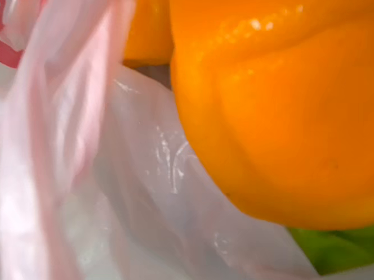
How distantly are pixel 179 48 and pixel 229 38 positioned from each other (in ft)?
0.036

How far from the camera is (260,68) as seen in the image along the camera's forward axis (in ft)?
0.241

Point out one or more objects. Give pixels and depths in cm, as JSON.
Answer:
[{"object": "oranges", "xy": [332, 53], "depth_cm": 7.4}]

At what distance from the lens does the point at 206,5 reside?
73 mm

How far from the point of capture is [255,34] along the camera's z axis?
0.231 ft

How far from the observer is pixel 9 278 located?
0.086 meters

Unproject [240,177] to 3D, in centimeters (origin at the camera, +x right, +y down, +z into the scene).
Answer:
(1.0, 0.7, 8.6)

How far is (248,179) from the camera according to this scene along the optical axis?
8.6 cm

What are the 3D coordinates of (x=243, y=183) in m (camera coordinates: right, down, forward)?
(0.011, 0.008, 0.087)

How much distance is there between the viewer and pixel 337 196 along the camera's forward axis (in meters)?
0.087

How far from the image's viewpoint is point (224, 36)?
7.1cm

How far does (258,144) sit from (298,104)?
10mm

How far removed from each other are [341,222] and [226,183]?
0.026 m

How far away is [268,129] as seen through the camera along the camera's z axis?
0.257 ft
